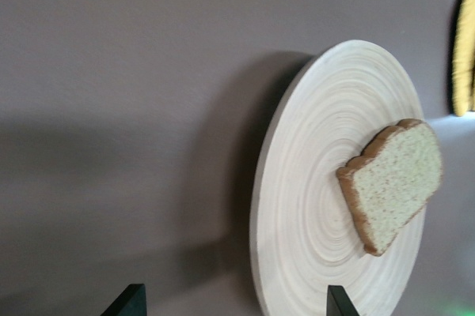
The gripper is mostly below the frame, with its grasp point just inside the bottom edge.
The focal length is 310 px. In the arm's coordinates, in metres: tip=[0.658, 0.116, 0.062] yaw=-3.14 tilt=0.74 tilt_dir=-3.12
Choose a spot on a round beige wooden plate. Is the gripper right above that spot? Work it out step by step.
Round beige wooden plate: pixel (354, 91)
Going straight down, the gripper lands at: (178, 273)
Gap right in the image ~ 0.174 m
Gap up in the image ~ 0.143 m
Image right, in the arm's axes = (cos(yaw), sin(yaw)) = (cos(-3.14), sin(-3.14)) = (-1.000, -0.002)
Image up, in the arm's axes = (-sin(yaw), cos(yaw)) = (0.002, -1.000)
Move = gap right * image right + gap up * image up = 0.174 * (-1.000, -0.002) + 0.143 * (0.002, -1.000) = (-0.174, -0.143) m
Target = tip + move = (0.658, 0.116) + (-0.174, -0.143) = (0.484, -0.027) m
Length of the move = sqrt((-0.174)**2 + (-0.143)**2) = 0.225 m
Lined up (within 0.02 m)? 0.225 >= 0.02, so no
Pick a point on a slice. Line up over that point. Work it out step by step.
Slice: pixel (388, 183)
Going straight down, the gripper lands at: (178, 273)
Gap right in the image ~ 0.232 m
Gap up in the image ~ 0.051 m
Image right, in the arm's axes = (cos(yaw), sin(yaw)) = (cos(-3.14), sin(-3.14)) = (-1.000, -0.002)
Image up, in the arm's axes = (-sin(yaw), cos(yaw)) = (0.002, -1.000)
Move = gap right * image right + gap up * image up = 0.232 * (-1.000, -0.002) + 0.051 * (0.002, -1.000) = (-0.232, -0.051) m
Target = tip + move = (0.658, 0.116) + (-0.232, -0.051) = (0.426, 0.065) m
Length of the move = sqrt((-0.232)**2 + (-0.051)**2) = 0.238 m
Lined up already (within 0.02 m)? 0.238 >= 0.02, so no
